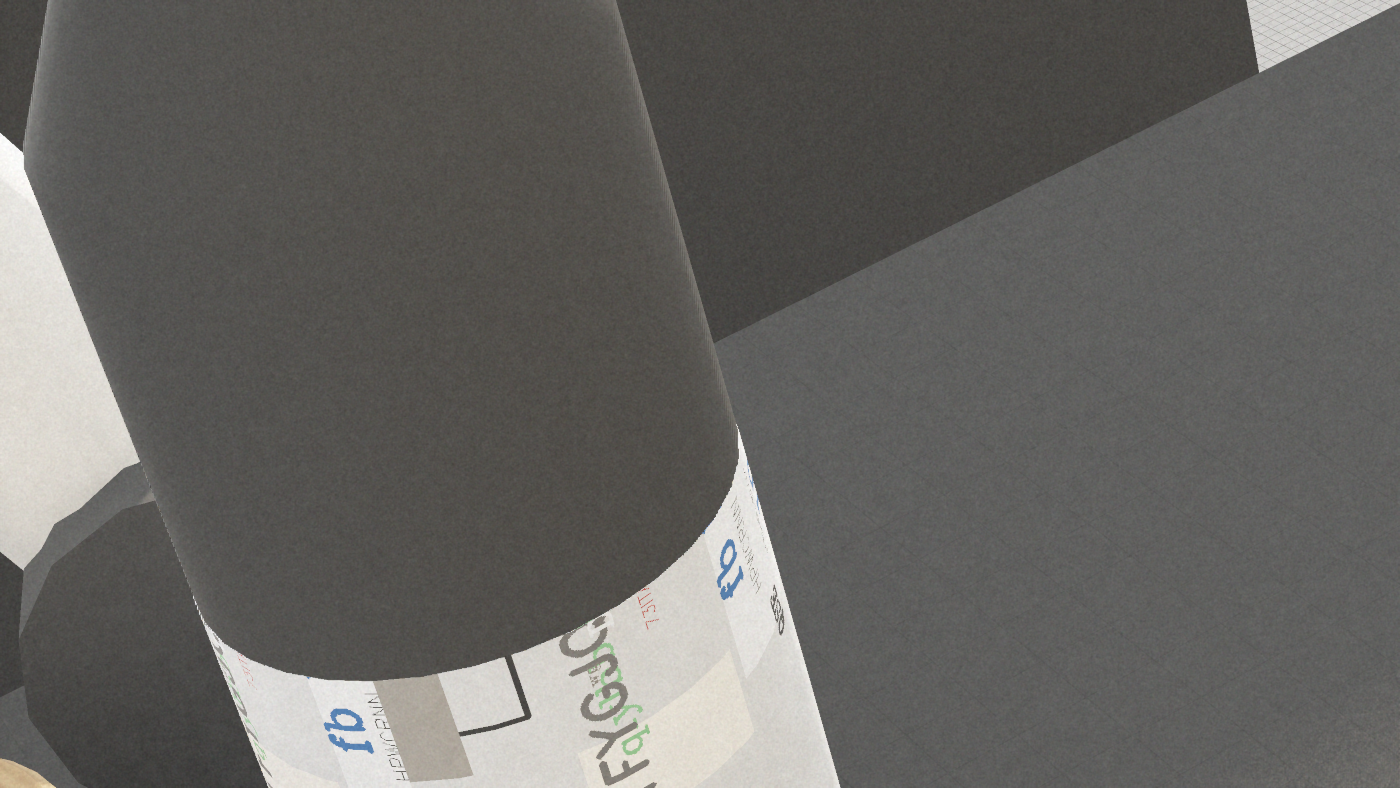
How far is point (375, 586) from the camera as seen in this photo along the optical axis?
0.497m

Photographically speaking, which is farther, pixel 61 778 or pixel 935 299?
pixel 935 299

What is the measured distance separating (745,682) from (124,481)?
0.123 meters

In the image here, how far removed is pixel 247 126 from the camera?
18.26 inches

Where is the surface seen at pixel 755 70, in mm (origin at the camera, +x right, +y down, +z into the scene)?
(20, -116, 1255)

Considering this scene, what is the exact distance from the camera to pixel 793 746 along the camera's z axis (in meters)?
0.548

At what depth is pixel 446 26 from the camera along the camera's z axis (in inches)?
18.44

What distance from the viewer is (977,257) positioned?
870mm

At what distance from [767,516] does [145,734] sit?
22.2 cm

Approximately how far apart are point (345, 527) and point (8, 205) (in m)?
0.124

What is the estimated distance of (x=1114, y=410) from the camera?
799mm

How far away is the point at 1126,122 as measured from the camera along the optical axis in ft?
4.405

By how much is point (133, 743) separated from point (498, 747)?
0.119 metres

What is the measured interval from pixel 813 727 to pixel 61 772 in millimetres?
275

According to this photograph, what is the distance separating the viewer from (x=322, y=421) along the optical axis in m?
0.482

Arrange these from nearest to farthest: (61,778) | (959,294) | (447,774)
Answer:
(447,774), (61,778), (959,294)

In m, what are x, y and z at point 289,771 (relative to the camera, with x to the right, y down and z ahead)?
(-0.063, 0.058, 0.532)

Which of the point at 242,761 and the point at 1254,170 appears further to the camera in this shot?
the point at 1254,170

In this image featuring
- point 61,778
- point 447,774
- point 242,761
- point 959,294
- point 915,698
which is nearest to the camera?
point 447,774

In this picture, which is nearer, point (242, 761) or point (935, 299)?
point (242, 761)

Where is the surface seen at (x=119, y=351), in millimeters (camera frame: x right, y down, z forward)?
(-82, -6, 494)

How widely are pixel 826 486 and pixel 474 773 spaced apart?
0.296 metres

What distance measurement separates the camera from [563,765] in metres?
0.516
